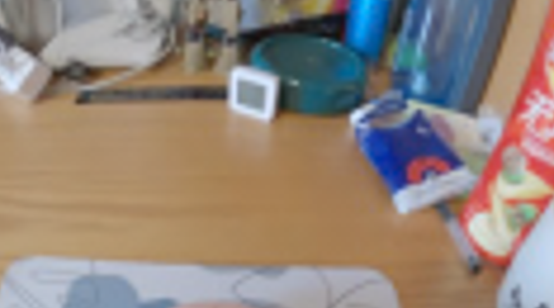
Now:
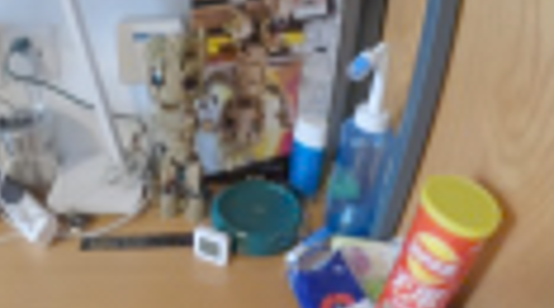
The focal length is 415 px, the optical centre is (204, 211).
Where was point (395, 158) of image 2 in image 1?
[481, 6]
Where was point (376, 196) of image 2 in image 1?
[457, 55]
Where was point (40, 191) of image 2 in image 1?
[34, 47]
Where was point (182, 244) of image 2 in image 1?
[212, 97]
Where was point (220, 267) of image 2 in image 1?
[263, 122]
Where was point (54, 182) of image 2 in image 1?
[53, 37]
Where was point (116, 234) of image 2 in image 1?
[125, 86]
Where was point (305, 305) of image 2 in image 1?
[385, 170]
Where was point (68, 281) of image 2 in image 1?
[56, 137]
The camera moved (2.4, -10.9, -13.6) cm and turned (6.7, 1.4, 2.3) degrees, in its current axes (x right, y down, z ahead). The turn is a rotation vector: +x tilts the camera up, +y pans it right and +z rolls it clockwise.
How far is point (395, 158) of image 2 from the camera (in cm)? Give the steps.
In image 1: (481, 6)
Lens distortion: too large to triangulate
Depth by eye ≈ 45.2 cm
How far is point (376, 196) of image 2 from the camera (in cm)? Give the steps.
In image 1: (457, 55)
Lens distortion: too large to triangulate
Depth by eye ≈ 50.7 cm
